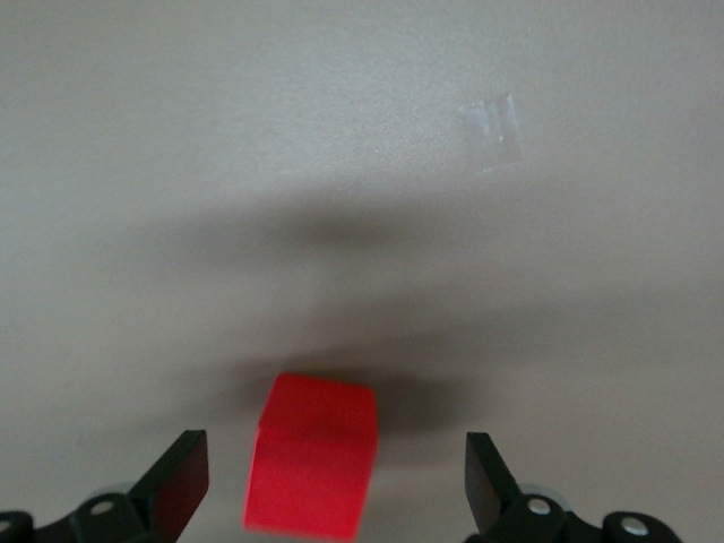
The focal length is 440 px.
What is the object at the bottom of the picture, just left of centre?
A red cube
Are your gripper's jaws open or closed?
The gripper's jaws are open.
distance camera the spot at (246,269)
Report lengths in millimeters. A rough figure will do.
Somewhere near 203 mm.
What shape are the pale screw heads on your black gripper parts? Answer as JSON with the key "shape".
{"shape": "round"}
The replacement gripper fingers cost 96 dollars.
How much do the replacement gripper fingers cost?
96 dollars
